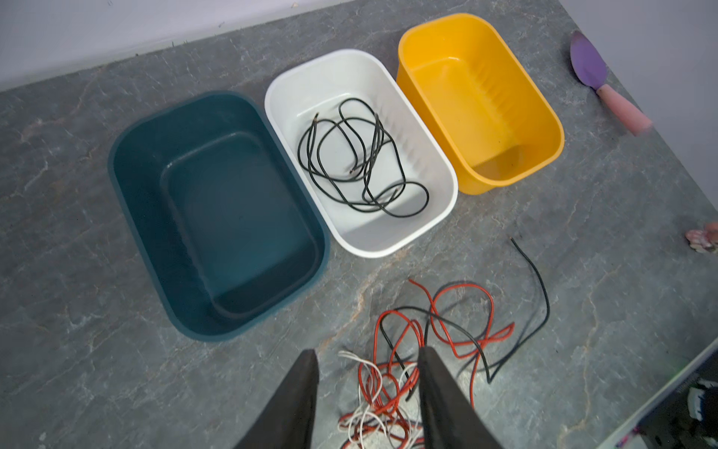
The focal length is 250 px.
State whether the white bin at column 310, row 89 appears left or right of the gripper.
Should be left.
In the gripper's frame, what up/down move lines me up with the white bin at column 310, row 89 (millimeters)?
Shift 83 mm up.
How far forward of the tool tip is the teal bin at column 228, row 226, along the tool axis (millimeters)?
I'd say 221 mm.
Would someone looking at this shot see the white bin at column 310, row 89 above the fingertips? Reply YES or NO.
YES.
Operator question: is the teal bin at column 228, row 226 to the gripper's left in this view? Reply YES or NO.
YES
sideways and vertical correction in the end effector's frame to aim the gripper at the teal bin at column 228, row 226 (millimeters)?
Shift 167 mm left and 61 mm down.
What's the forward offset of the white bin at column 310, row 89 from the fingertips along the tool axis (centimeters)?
Still 32.4 cm.
